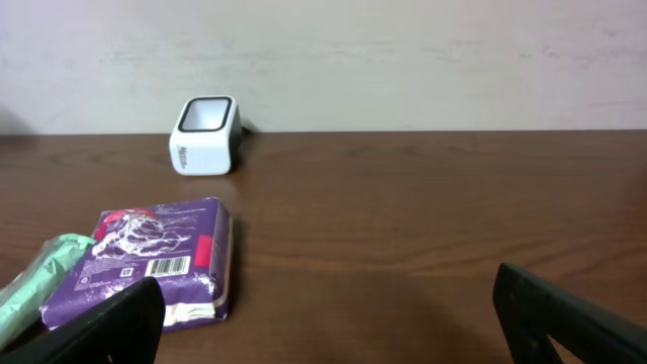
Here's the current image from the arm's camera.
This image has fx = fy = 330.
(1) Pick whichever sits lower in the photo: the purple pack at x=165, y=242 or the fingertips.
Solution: the fingertips
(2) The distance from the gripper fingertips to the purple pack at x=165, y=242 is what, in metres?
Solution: about 0.23 m
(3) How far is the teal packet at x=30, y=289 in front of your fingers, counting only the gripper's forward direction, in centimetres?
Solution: about 14 cm
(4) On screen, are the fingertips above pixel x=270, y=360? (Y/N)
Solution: Y
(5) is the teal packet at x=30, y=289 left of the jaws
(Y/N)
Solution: Y
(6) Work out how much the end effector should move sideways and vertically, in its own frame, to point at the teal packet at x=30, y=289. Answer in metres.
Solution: left 0.25 m; down 0.13 m
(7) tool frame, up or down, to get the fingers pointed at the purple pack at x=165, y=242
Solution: down
